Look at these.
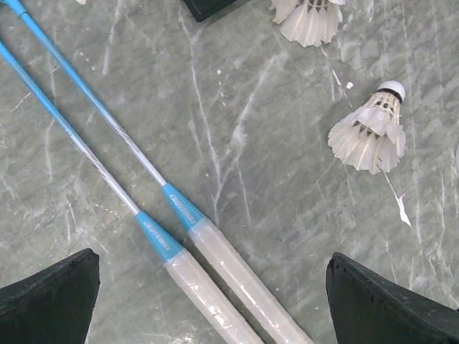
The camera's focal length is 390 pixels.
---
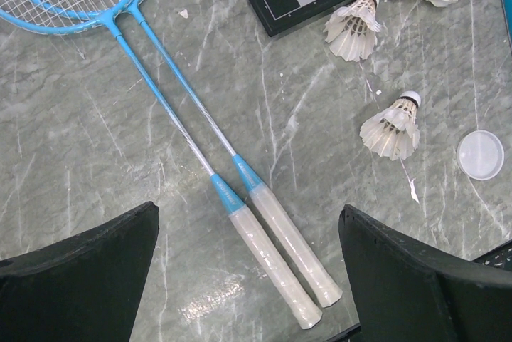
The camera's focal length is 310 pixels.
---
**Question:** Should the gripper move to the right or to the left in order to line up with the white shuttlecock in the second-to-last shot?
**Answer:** right

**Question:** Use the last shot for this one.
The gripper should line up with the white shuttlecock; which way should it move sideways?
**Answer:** right

